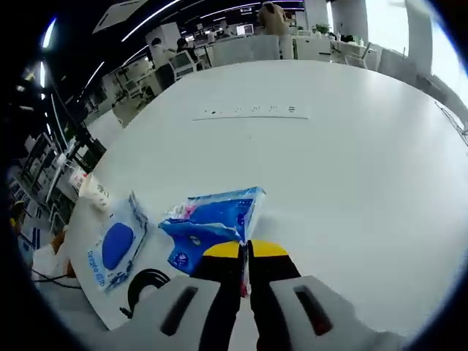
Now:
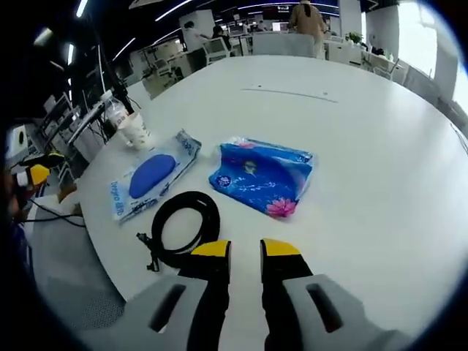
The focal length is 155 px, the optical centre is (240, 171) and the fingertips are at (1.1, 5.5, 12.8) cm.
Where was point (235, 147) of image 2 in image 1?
[175, 223]
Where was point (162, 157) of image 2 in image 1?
[121, 227]
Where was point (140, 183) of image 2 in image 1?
[109, 255]
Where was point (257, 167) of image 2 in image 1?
[199, 239]
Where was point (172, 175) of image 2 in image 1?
[133, 248]
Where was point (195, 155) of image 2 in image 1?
[145, 229]
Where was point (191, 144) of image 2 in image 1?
[139, 216]
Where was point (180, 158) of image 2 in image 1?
[135, 229]
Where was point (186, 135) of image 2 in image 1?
[135, 203]
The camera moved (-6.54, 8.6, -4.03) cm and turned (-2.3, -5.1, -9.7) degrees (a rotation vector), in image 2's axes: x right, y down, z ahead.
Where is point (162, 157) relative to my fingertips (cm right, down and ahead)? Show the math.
Match in image 1: (121, 227)
Lens distortion: too large to triangulate
Depth: about 27.6 cm
Right of the camera: about -15.3 cm
Down from the camera: about -2.7 cm
Offset = (right, down, depth) - fingertips = (-15.3, -2.7, 27.6) - (1.1, 5.5, 12.8) = (-16.4, -8.2, 14.8) cm
Is that point where the fingertips would close? no
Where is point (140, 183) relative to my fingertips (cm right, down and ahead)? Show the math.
Match in image 1: (109, 255)
Lens distortion: too large to triangulate
Depth: about 24.6 cm
Right of the camera: about -18.9 cm
Down from the camera: about 2.4 cm
Offset = (right, down, depth) - fingertips = (-18.9, 2.4, 24.6) - (1.1, 5.5, 12.8) = (-20.0, -3.1, 11.8) cm
Is that point where the fingertips would close? no
